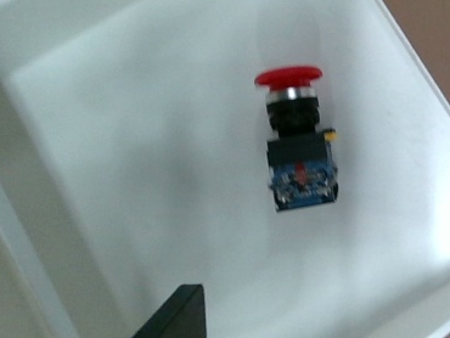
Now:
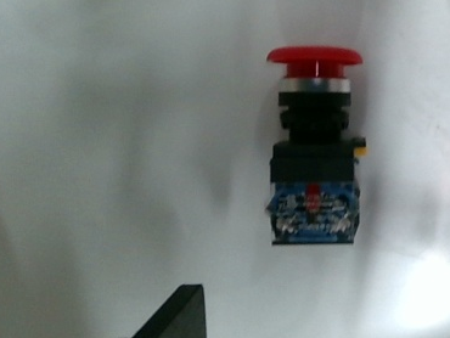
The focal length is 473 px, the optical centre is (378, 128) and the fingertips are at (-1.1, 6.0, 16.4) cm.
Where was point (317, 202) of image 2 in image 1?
[304, 176]
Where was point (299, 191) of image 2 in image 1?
[290, 170]
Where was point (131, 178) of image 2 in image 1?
[170, 190]
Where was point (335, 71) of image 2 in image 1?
[303, 82]
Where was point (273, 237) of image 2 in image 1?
[276, 207]
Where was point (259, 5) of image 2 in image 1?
[246, 49]
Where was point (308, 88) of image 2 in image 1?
[285, 97]
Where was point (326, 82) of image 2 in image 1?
[298, 90]
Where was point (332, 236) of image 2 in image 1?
[318, 199]
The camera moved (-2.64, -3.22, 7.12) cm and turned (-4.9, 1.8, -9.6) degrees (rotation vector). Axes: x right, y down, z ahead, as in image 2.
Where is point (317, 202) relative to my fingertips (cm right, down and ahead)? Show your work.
Same point in image 1: (304, 176)
Lens distortion: small
With the camera's turn undone = (304, 176) rotated by (4.9, -1.8, 9.6) degrees = (285, 121)
Shift in y = 121 - 202 = -81 px
Pixels from centre = 121 - 128 = -7 px
Depth = (focal length * move down - pixels from centre * move ahead) / shift = (473 * (-3.22) - (-7) * 7.12) / (-81) = (-1523.06 - (-49.84)) / (-81) = -1473.22 / (-81) = 18.2 cm
Right of the camera = (x - centre x) * depth / focal length = (317 - 378) * 18.2 / 473 = -2.3 cm
Down from the camera = (y - centre y) * depth / focal length = (202 - 128) * 18.2 / 473 = 2.8 cm
From the fingertips = (right, down, depth) - fingertips = (-2.3, 2.8, 18.2) - (-1.1, 6.0, 16.4) = (-1.2, -3.2, 1.8) cm
If I closed now, would that point be between the fingertips? no
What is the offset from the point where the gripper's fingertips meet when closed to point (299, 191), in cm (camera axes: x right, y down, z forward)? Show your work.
Same point in image 1: (290, 170)
Lens distortion: small
With the camera's turn undone = (290, 170) rotated by (4.9, -1.8, 9.6) degrees = (272, 113)
Shift in y = 113 - 191 = -78 px
Pixels from centre = 113 - 128 = -15 px
Depth = (focal length * move down - pixels from centre * move ahead) / shift = (473 * (-3.22) - (-15) * 7.12) / (-78) = (-1523.06 - (-106.8)) / (-78) = -1416.26 / (-78) = 18.2 cm
Right of the camera = (x - centre x) * depth / focal length = (299 - 378) * 18.2 / 473 = -3.0 cm
Down from the camera = (y - centre y) * depth / focal length = (191 - 128) * 18.2 / 473 = 2.4 cm
From the fingertips = (right, down, depth) - fingertips = (-3.0, 2.4, 18.2) - (-1.1, 6.0, 16.4) = (-1.9, -3.6, 1.8) cm
If I closed now, would that point be between the fingertips? no
